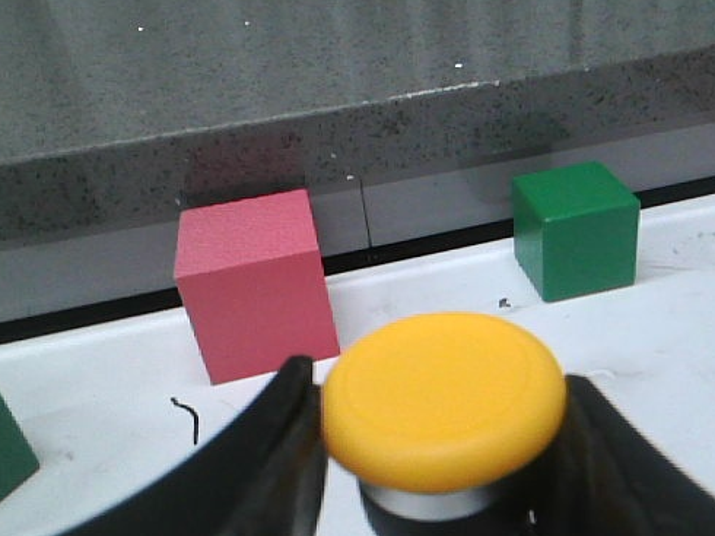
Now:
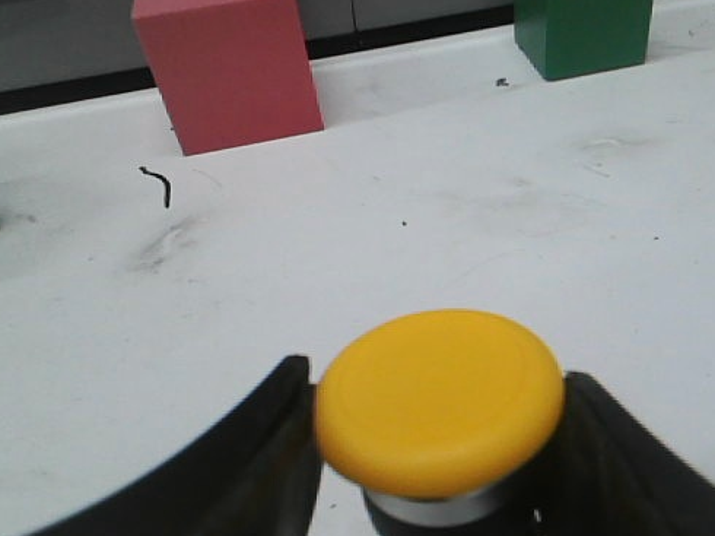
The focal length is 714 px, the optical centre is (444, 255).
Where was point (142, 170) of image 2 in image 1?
[172, 401]
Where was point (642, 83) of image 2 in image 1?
[633, 307]
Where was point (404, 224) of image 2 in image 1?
hidden
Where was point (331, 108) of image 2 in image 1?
[347, 330]
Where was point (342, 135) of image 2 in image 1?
hidden
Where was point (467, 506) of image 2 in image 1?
moved
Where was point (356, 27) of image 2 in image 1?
[371, 243]
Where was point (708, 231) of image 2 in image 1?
[699, 478]
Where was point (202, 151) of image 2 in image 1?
[228, 379]
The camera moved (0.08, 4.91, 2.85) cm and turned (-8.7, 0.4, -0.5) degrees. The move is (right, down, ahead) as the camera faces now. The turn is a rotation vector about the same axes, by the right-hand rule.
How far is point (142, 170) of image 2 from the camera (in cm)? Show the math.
Same point in image 1: (172, 401)
Lens distortion: small
Corrected for the turn = (172, 401) rotated by (8.7, -0.4, 0.5) degrees = (171, 289)
Shift in y = 289 − 170 = 119 px
Pixels from centre = 289 − 255 = 34 px
Depth = (focal length × move down − pixels from centre × move ahead) / shift = (714 × 4.91 − 34 × 2.85) / 119 = (3505.74 − 96.9) / 119 = 3408.84 / 119 = 28.6 cm
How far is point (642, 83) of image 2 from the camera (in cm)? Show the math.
Same point in image 1: (633, 307)
Lens distortion: small
Corrected for the turn = (633, 307) rotated by (8.7, -0.4, 0.5) degrees = (628, 200)
Shift in y = 200 − 83 = 117 px
Pixels from centre = 200 − 255 = -55 px
Depth = (focal length × move down − pixels from centre × move ahead) / shift = (714 × 4.91 − (-55) × 2.85) / 117 = (3505.74 − (-156.75)) / 117 = 3662.49 / 117 = 31.3 cm
